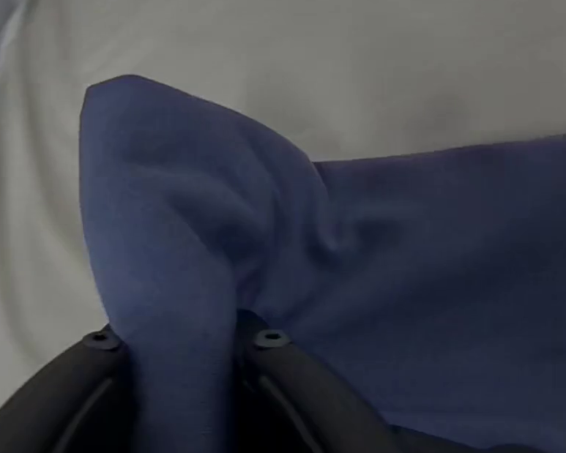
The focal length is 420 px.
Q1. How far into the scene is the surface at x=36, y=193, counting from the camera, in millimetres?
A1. Roughly 370mm from the viewpoint.

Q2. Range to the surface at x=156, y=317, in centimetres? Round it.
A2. Depth: 10cm.

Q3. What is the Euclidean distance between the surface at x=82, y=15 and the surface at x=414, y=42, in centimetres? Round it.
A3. I get 42cm.

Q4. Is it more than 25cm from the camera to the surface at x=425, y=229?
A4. Nope

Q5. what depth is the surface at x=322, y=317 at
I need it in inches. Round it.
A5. Close to 6in.

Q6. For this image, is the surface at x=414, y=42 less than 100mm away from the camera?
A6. Nope

